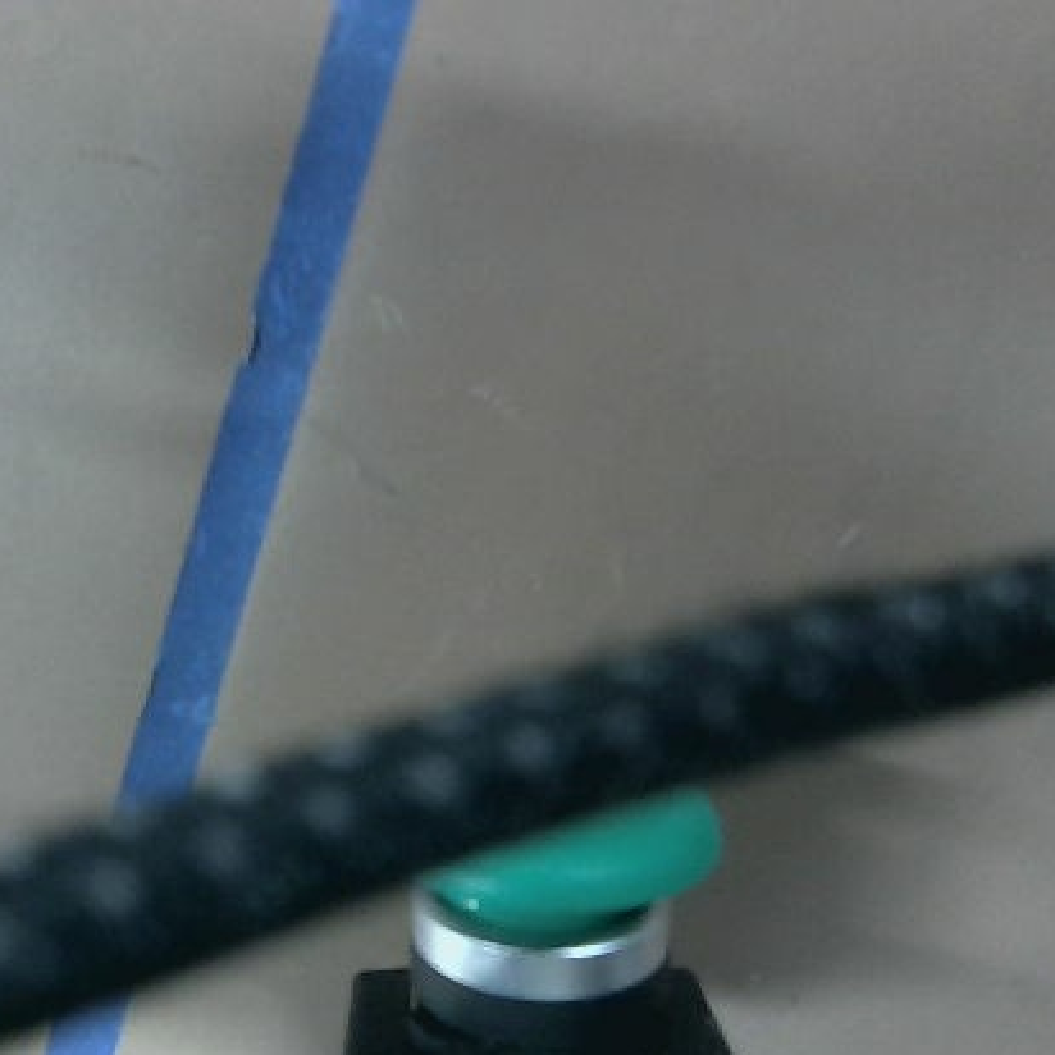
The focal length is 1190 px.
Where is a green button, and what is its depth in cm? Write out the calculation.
Location: (544, 889)
Endpoints: (468, 919), (720, 833)
Span in pixels = sqrt((720 - 468)^2 + (919 - 833)^2) = 266 px
Physical span ≈ 3.2 cm
Depth = focal length * physical span / span in pixels = 1190 * 3.2 / 266 = 14.3 cm
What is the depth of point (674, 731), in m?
0.159
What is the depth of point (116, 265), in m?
0.162
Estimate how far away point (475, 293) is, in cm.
16.1
